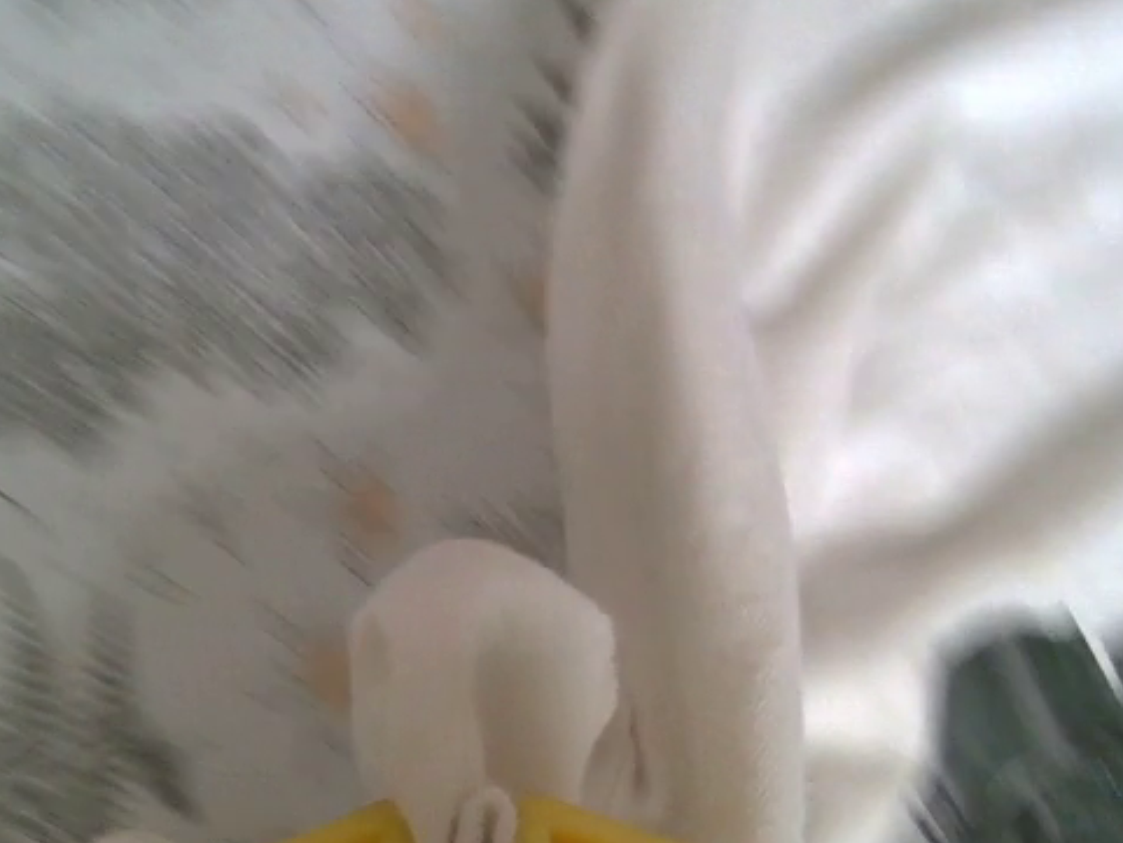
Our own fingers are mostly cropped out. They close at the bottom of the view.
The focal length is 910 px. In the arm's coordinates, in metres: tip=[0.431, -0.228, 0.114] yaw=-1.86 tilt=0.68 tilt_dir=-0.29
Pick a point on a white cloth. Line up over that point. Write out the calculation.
White cloth: pixel (869, 279)
Spot straight below the gripper: (466, 836)
Error right in the picture: about 0.091 m
Error up in the picture: about 0.105 m
Picture right, in the arm's axes = (cos(yaw), sin(yaw)) = (cos(-1.86), sin(-1.86)) = (-0.285, -0.958)
Picture up, in the arm's axes = (-sin(yaw), cos(yaw)) = (0.958, -0.285)
Move = error right * picture right + error up * picture up = 0.091 * (-0.285, -0.958) + 0.105 * (0.958, -0.285) = (0.075, -0.117) m
Goal = tip + move = (0.431, -0.228) + (0.075, -0.117) = (0.506, -0.345) m
Length of the move = sqrt(0.075^2 + (-0.117)^2) = 0.139 m
Lined up to begin with (within 0.02 m)? 0.139 >= 0.02, so no
